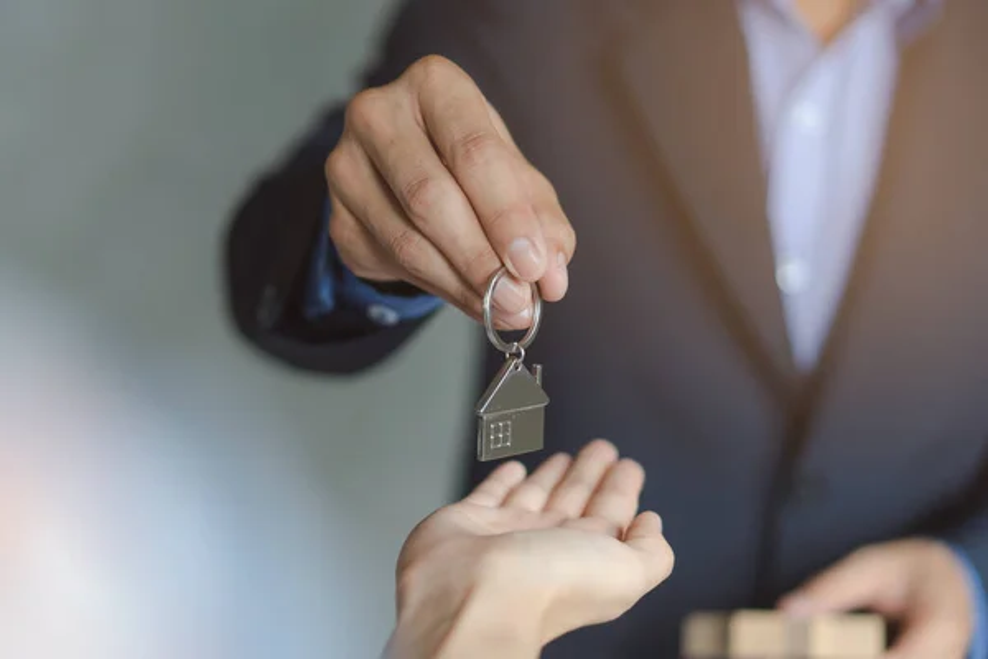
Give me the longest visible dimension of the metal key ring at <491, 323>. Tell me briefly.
It measures roughly 2.9 cm.
